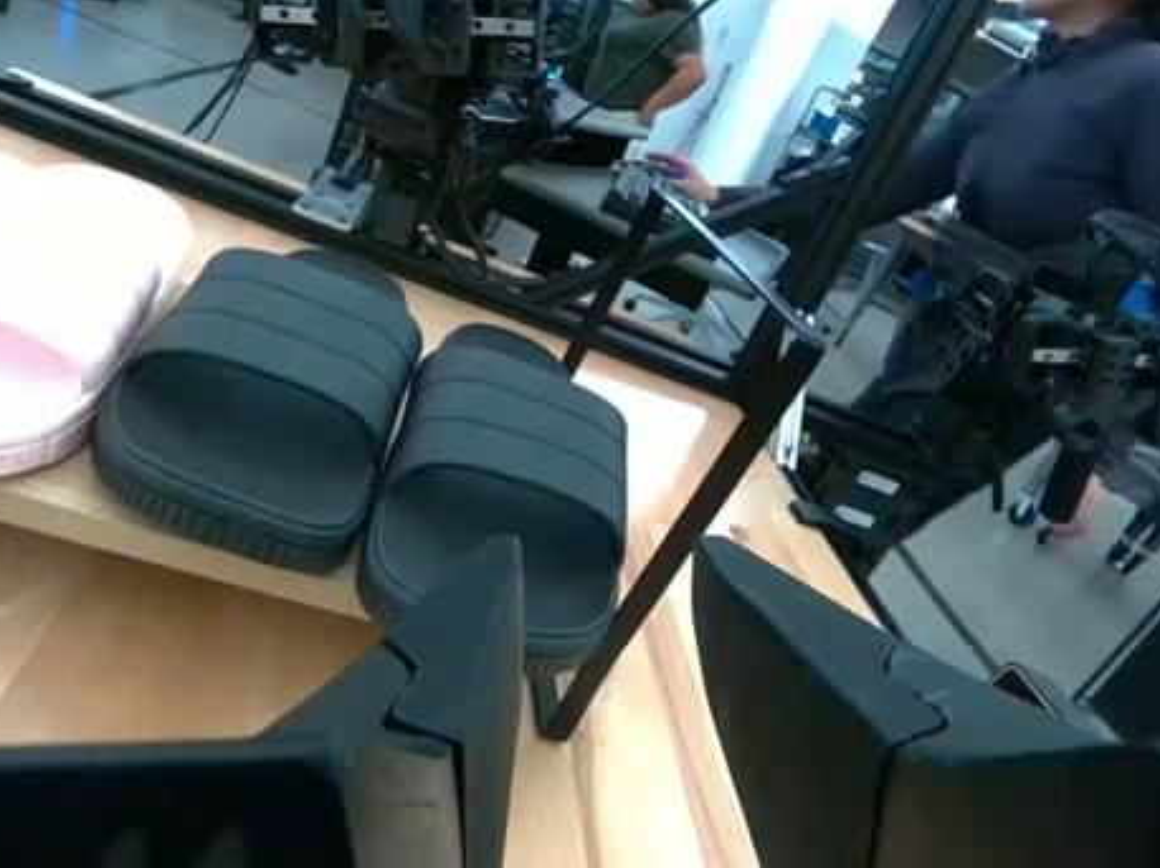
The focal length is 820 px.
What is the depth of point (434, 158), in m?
0.671
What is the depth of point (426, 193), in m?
0.693
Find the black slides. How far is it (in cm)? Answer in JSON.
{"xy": [378, 439], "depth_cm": 28.0}
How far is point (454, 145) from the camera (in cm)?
66.9
